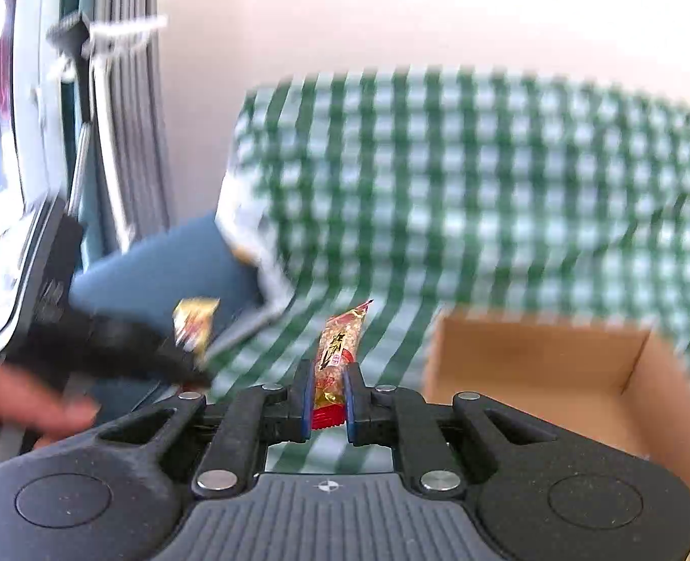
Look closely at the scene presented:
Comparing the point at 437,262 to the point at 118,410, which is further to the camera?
the point at 437,262

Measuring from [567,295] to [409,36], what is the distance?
2.037 feet

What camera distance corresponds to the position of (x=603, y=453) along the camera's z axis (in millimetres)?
56

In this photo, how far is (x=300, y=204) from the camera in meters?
0.678

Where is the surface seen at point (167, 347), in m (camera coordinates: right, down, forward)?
(-0.102, 0.039, 0.198)

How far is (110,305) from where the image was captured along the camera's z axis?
15.62 inches

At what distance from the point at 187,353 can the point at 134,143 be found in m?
0.914

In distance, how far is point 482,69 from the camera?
2.212 ft

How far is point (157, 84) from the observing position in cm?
90.2

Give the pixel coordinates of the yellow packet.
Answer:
(195, 319)

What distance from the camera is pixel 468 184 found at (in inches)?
24.54

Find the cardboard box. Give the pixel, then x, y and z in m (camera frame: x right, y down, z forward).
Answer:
(535, 373), at (0.235, 0.113, 0.413)

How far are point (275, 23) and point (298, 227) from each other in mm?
554

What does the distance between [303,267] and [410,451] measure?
667 mm

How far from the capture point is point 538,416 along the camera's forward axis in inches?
15.04

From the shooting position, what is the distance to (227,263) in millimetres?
583

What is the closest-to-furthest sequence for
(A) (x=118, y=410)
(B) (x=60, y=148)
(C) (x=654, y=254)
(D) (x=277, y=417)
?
(D) (x=277, y=417), (A) (x=118, y=410), (C) (x=654, y=254), (B) (x=60, y=148)

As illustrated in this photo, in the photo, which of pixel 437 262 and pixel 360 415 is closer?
pixel 360 415

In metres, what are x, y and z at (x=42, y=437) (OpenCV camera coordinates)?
(-0.149, 0.078, 0.130)
